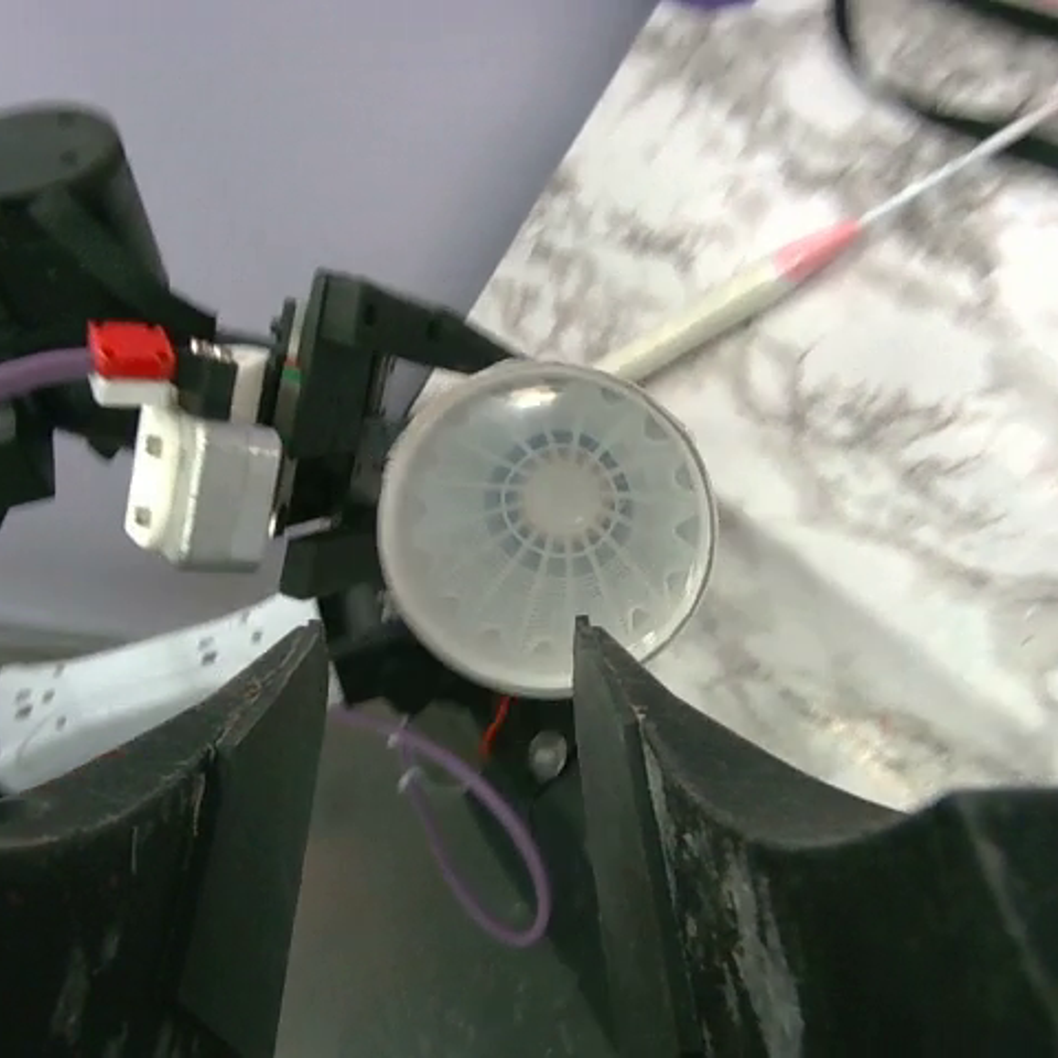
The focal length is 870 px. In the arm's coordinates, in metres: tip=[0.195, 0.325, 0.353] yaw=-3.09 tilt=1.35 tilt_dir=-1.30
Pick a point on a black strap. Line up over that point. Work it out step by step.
Black strap: pixel (1043, 153)
Going straight down, the gripper lands at: (1020, 782)
Error right in the picture ~ 0.080 m
Error up in the picture ~ 0.288 m
Picture right, in the arm's axes = (cos(yaw), sin(yaw)) = (cos(-3.09), sin(-3.09)) = (-0.999, -0.052)
Picture up, in the arm's axes = (-sin(yaw), cos(yaw)) = (0.052, -0.999)
Move = error right * picture right + error up * picture up = 0.080 * (-0.999, -0.052) + 0.288 * (0.052, -0.999) = (-0.065, -0.292) m
Target = tip + move = (0.195, 0.325) + (-0.065, -0.292) = (0.130, 0.033) m
Distance to move = sqrt((-0.065)**2 + (-0.292)**2) = 0.299 m
Lined up before the move (within 0.02 m)? 0.299 >= 0.02, so no
